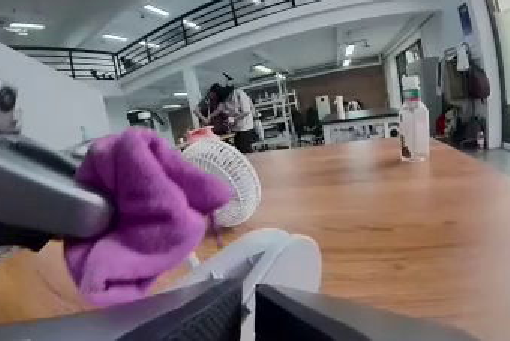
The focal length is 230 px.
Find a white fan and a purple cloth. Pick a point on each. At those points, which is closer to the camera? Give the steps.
White fan: pixel (215, 156), depth ≈ 32.5 cm
Purple cloth: pixel (161, 197), depth ≈ 10.2 cm
Comparison: 10.2 < 32.5
Answer: purple cloth
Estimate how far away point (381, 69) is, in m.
4.95
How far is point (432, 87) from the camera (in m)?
3.07
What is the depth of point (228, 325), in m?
0.09
